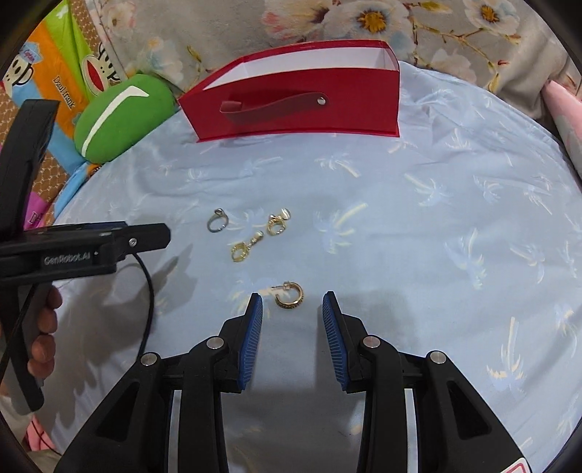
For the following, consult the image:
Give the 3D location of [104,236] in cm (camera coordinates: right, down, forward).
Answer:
(-9.0, -0.4, 8.0)

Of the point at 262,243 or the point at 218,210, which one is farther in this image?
the point at 218,210

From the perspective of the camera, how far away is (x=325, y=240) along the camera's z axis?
0.163 m

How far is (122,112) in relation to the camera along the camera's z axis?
428 millimetres

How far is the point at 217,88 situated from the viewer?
9.75 inches

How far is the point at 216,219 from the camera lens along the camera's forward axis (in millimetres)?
200

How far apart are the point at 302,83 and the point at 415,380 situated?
0.957 feet

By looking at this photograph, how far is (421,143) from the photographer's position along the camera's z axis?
0.226 metres

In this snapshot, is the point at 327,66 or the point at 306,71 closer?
the point at 306,71

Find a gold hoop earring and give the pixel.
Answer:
(290, 295)

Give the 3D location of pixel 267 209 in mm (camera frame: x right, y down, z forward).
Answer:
(-22, -31, 195)

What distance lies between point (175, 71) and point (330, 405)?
0.807m

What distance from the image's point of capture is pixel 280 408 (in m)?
0.099

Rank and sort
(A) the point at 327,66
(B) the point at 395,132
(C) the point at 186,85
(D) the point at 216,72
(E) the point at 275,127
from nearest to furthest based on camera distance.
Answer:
(B) the point at 395,132 → (E) the point at 275,127 → (D) the point at 216,72 → (A) the point at 327,66 → (C) the point at 186,85

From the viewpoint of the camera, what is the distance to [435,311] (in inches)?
4.50

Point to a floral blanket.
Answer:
(382, 22)

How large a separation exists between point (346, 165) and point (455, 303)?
16.5 centimetres

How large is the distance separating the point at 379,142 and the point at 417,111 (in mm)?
133

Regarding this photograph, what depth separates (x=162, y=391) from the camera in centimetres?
5.6
